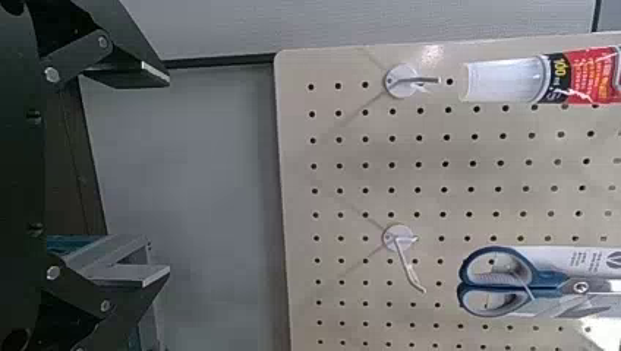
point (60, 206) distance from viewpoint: 38.5 centimeters.
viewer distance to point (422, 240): 36.8 centimeters.
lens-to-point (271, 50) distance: 36.2 centimeters.
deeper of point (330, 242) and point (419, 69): Point (330, 242).
